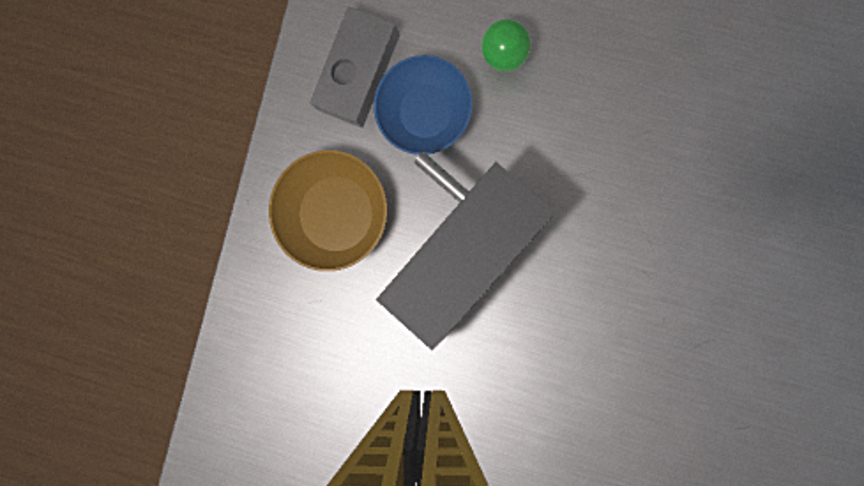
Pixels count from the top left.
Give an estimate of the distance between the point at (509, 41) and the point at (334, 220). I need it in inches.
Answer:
8.6
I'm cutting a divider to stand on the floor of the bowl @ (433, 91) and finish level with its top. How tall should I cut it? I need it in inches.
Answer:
0.8
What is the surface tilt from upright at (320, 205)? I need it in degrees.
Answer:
90
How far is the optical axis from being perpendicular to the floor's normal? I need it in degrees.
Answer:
82
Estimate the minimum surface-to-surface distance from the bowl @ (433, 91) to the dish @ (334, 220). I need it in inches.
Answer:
1.1
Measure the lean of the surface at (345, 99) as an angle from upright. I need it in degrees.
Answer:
90
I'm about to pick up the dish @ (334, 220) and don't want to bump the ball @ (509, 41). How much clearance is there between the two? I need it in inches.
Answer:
5.4
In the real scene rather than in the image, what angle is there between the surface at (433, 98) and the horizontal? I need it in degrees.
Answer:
1
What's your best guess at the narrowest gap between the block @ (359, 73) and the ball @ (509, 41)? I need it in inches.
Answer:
3.1
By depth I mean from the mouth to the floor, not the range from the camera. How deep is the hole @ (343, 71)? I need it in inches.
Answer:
0.3
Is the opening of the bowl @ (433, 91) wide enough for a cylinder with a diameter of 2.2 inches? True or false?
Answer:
true
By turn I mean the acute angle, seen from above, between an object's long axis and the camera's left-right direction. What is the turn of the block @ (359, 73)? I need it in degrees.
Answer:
67
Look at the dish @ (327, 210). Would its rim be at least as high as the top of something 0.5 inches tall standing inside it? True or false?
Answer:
true
